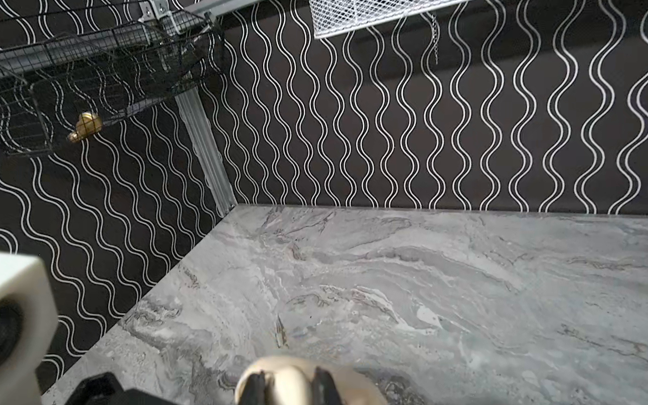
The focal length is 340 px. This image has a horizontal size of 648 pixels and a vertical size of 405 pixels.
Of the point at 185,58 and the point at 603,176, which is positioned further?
the point at 185,58

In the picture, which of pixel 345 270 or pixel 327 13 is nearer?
pixel 327 13

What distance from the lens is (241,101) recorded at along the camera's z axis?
0.705 m

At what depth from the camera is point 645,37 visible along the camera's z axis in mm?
444

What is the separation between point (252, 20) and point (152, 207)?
39.9 cm

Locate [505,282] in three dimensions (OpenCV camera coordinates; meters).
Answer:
(0.222, 0.093, 0.445)

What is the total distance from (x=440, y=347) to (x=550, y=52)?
0.393 metres

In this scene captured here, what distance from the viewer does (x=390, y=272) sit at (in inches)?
19.65

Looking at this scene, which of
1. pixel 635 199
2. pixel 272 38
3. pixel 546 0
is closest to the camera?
pixel 546 0

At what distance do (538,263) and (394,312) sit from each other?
0.194 meters

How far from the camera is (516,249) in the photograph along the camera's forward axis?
0.490 m

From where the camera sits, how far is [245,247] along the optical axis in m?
0.629

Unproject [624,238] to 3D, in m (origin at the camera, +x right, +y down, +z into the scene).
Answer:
(0.377, 0.043, 0.470)

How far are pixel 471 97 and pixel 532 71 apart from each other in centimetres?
7.9

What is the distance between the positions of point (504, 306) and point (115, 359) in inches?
20.49

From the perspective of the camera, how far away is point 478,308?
0.419 metres

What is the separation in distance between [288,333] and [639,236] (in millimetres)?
460

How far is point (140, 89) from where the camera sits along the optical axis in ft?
2.016

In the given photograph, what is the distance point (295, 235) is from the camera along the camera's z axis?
0.629 metres

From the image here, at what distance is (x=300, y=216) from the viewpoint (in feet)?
2.255

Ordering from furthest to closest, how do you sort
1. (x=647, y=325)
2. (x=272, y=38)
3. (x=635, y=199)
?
(x=272, y=38)
(x=635, y=199)
(x=647, y=325)

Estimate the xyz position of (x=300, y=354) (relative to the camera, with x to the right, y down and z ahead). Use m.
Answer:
(-0.031, 0.174, 0.406)

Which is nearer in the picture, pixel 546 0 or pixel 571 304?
pixel 571 304
